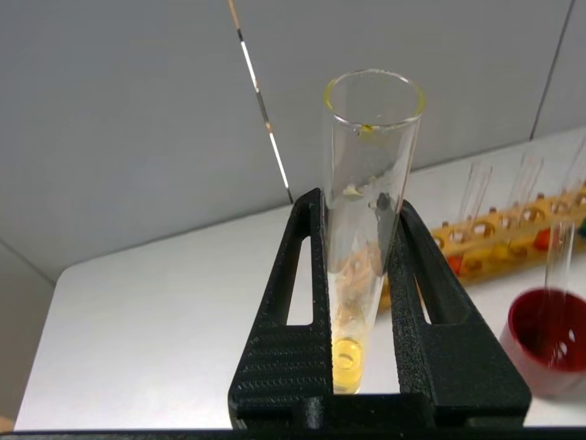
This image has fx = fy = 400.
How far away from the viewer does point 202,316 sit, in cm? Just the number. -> 53.5
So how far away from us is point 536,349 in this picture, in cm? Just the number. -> 39.5
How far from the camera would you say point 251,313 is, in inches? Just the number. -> 20.5
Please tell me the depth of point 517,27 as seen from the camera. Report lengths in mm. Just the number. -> 476
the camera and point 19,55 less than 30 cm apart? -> No.
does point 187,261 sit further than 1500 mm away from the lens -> No.
